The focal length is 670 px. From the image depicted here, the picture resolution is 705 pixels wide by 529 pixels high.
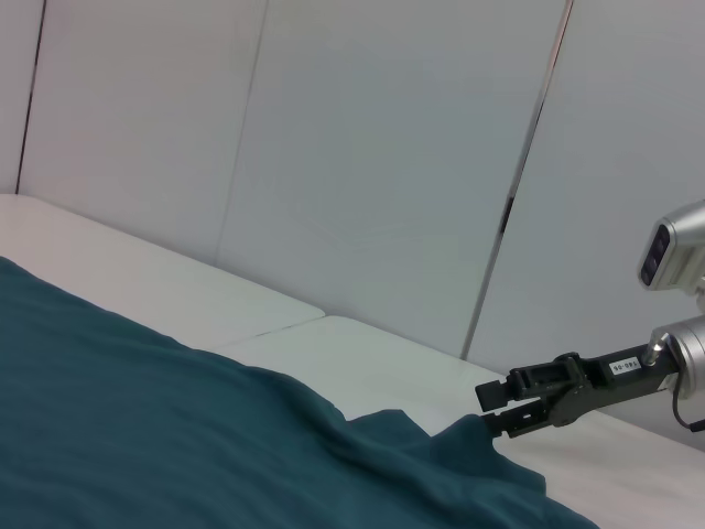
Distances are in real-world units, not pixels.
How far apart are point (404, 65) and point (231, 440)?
521 millimetres

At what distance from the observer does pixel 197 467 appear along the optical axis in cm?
42.9

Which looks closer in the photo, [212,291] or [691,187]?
[691,187]

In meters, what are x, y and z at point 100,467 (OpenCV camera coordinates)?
(-0.145, 0.118, 0.403)

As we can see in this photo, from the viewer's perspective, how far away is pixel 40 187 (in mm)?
1085

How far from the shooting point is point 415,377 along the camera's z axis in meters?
0.718

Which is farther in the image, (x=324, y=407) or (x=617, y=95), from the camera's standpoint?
(x=617, y=95)

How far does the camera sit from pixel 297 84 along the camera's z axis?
87.8 cm

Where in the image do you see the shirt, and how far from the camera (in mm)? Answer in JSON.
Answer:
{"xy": [166, 441], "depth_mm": 450}

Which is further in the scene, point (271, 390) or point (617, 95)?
point (617, 95)

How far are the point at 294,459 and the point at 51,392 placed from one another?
179 millimetres

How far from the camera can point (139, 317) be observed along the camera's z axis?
2.221 feet

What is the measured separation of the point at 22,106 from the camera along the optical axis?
1058 millimetres

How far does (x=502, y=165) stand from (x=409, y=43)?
0.186 m

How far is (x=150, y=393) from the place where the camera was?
51.3cm

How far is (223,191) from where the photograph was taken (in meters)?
0.950

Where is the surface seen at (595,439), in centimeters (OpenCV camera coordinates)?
(24.8, 16.9, 67.1)

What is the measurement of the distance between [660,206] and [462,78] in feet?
0.853
